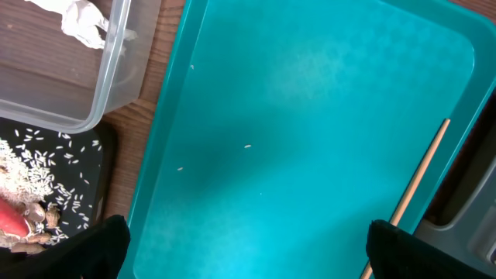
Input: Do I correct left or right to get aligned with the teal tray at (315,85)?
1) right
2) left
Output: 1
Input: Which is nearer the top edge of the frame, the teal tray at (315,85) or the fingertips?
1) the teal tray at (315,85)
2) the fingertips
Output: 1
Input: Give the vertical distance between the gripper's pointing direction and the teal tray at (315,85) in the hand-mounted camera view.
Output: 1.0 cm up
